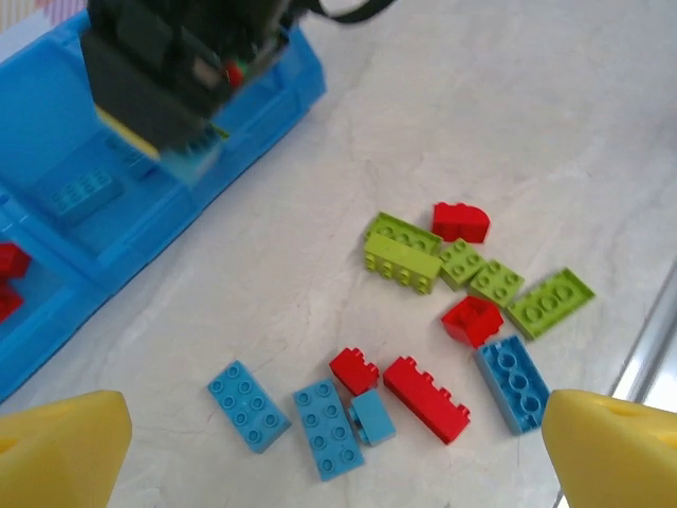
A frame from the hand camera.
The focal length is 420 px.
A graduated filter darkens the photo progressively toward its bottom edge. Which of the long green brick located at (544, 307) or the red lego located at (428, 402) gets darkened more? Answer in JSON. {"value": "the red lego"}
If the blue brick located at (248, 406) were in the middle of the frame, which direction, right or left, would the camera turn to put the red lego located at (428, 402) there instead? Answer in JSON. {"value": "right"}
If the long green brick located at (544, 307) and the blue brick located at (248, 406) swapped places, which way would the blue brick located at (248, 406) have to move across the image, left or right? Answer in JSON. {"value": "right"}
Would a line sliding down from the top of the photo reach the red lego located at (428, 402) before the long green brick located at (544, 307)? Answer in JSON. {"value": "no"}
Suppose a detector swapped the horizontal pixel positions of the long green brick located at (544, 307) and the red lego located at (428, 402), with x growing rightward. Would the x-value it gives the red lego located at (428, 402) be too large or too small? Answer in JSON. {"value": "too large"}
